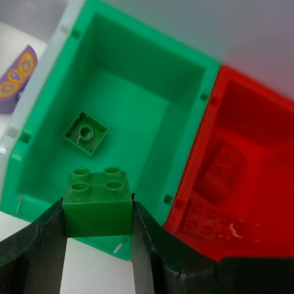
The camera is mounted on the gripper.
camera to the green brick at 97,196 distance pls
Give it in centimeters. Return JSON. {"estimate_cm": 13.4}
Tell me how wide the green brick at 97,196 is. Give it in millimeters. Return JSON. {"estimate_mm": 31}
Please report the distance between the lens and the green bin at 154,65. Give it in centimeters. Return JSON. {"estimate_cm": 25.7}
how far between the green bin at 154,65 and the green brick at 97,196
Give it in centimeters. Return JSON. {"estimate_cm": 16.9}
